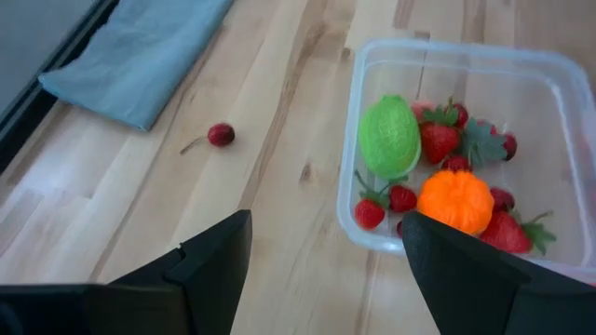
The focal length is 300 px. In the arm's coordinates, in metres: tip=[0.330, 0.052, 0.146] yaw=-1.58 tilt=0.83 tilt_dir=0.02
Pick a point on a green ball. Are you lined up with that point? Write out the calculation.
Green ball: at (389, 137)
Going straight down, the gripper lands at: (319, 281)
Error right in the image: about 0.054 m
Error up in the image: about 0.097 m
Image right, in the arm's axes = (cos(yaw), sin(yaw)) = (cos(-1.58), sin(-1.58)) = (-0.009, -1.000)
Image up, in the arm's axes = (-sin(yaw), cos(yaw)) = (1.000, -0.009)
Move = error right * image right + error up * image up = 0.054 * (-0.009, -1.000) + 0.097 * (1.000, -0.009) = (0.097, -0.055) m
New position = tip + move = (0.330, 0.052) + (0.097, -0.055) = (0.427, -0.003) m
Distance to move = sqrt(0.097^2 + (-0.055)^2) = 0.112 m
Lined up (within 0.02 m)? 0.112 >= 0.02, so no
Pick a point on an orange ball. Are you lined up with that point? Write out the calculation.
Orange ball: at (454, 201)
Going straight down, the gripper lands at: (319, 281)
Error right in the image: about 0.098 m
Error up in the image: about 0.048 m
Image right, in the arm's axes = (cos(yaw), sin(yaw)) = (cos(-1.58), sin(-1.58)) = (-0.009, -1.000)
Image up, in the arm's axes = (-sin(yaw), cos(yaw)) = (1.000, -0.009)
Move = error right * image right + error up * image up = 0.098 * (-0.009, -1.000) + 0.048 * (1.000, -0.009) = (0.047, -0.098) m
New position = tip + move = (0.330, 0.052) + (0.047, -0.098) = (0.377, -0.046) m
Distance to move = sqrt(0.047^2 + (-0.098)^2) = 0.109 m
Lined up (within 0.02 m)? 0.109 >= 0.02, so no
